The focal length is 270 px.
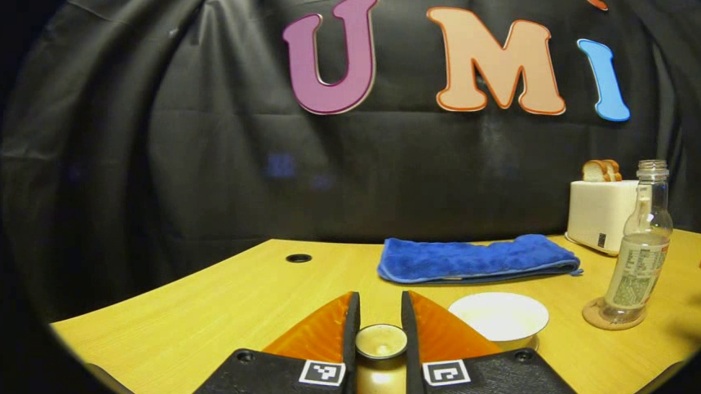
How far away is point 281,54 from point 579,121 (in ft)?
2.68

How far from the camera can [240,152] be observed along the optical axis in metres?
0.62

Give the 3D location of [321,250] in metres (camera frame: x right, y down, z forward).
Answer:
(-0.069, 0.139, 0.589)

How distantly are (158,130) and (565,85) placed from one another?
1030mm

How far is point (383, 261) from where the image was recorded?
42.5 cm

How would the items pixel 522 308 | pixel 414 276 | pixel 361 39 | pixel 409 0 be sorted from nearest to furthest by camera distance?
pixel 522 308 → pixel 414 276 → pixel 361 39 → pixel 409 0

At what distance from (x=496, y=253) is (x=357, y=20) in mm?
576

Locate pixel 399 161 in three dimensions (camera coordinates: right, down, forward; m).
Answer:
(0.108, -0.088, 0.566)

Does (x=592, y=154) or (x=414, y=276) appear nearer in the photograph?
(x=414, y=276)

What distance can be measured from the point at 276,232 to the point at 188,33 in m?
0.70

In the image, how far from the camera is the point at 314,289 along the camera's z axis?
37.1 centimetres

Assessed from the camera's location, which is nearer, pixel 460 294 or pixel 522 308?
pixel 522 308

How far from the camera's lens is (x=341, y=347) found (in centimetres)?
8.4

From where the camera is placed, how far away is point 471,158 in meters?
0.53

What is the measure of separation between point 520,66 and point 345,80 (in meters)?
0.42

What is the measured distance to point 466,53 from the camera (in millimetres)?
464

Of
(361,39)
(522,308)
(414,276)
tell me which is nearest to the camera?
(522,308)

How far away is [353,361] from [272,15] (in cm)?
85.6

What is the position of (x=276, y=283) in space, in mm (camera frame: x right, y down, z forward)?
(-121, 157, 388)

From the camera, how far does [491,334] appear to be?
0.505 ft

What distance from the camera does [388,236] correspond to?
1.995 feet

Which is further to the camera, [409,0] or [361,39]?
[409,0]

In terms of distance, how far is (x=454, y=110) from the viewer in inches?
19.78
